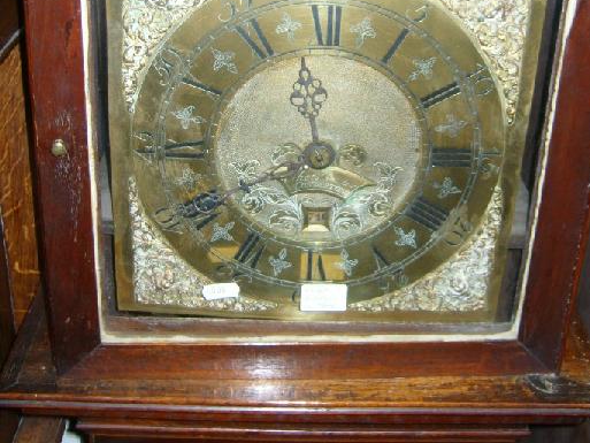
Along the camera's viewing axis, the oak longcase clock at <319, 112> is 90.7 cm out.
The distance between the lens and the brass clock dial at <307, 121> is 90.8 cm.
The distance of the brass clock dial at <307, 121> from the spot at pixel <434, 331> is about 19.2 cm.
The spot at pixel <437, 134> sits 91.5 cm from the camera.
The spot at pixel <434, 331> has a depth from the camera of 97.5 cm.
